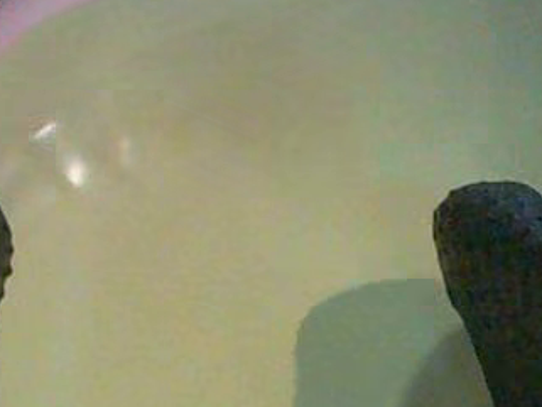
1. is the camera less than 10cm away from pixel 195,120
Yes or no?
No.
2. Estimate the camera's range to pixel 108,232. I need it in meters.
0.189m.
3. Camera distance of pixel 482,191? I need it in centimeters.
9.6cm.
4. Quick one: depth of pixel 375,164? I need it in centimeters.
15.2cm.
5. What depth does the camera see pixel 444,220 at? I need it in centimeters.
10.2cm.
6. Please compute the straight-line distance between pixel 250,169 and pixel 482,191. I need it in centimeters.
8.3cm.
